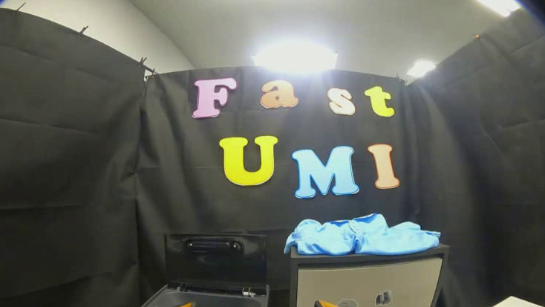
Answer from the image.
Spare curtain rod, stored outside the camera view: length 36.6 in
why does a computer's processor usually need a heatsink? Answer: It draws heat away from the chip so it doesn't overheat and slow down.
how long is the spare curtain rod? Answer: 36.6 in
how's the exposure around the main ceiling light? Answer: Blown out to white
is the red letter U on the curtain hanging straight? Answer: The U is yellow, not red, and it looks roughly upright.
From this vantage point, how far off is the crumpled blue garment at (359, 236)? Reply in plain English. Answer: The scene depth at the crumpled blue garment at (359, 236) is 51.4 cm.
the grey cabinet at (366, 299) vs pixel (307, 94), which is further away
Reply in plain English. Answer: Of the two, the grey cabinet at (366, 299) and pixel (307, 94), the farther is pixel (307, 94).
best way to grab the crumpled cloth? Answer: Pinch a raised fold from above and lift slowly so it doesn't snag on the cabinet edge.
